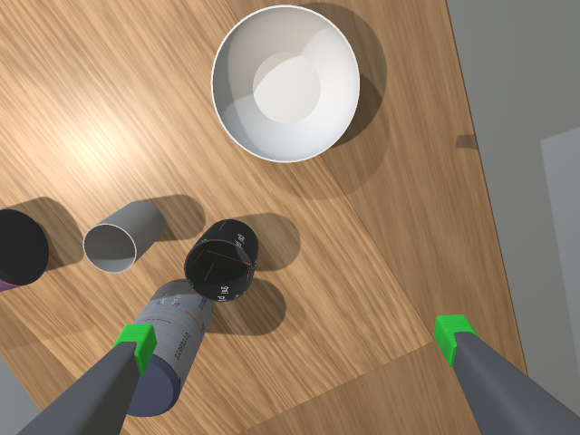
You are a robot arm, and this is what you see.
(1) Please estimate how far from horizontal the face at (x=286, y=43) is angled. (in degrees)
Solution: 36°
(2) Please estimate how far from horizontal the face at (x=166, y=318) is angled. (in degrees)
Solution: 90°
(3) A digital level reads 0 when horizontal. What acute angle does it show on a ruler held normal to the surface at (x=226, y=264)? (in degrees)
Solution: 90°
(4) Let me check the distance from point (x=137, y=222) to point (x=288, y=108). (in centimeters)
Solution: 17cm
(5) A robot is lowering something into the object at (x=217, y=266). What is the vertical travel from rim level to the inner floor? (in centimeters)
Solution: 6cm
